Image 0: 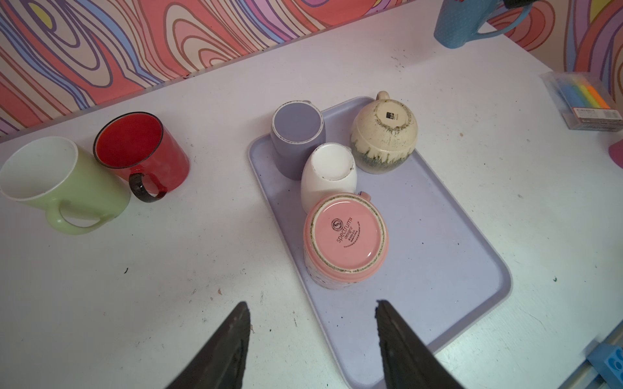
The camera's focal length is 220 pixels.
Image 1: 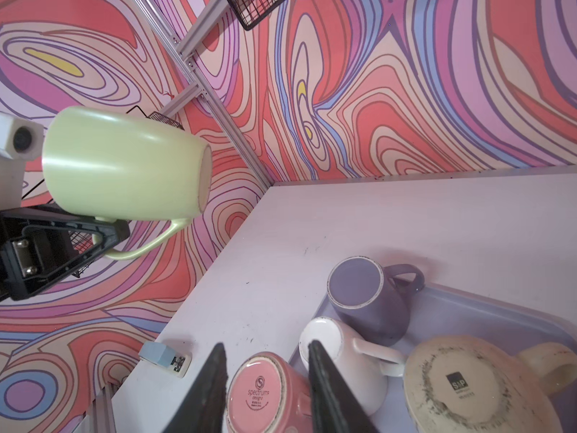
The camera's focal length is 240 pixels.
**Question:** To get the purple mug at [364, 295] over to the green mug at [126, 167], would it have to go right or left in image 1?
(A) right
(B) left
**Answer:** (B) left

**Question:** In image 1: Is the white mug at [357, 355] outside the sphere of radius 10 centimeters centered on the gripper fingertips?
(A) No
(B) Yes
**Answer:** (B) Yes

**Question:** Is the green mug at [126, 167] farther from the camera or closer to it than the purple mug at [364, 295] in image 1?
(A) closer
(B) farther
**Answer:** (A) closer

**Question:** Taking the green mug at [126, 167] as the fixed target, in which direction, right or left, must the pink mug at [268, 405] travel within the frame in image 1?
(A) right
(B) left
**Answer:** (B) left

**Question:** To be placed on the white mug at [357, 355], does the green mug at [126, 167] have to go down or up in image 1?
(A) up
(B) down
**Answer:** (B) down

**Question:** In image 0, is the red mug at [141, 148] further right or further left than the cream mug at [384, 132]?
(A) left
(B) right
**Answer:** (A) left

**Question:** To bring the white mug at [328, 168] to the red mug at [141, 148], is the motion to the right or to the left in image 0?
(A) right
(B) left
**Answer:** (B) left

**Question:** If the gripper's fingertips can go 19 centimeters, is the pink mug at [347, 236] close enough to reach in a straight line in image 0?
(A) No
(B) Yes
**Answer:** (B) Yes

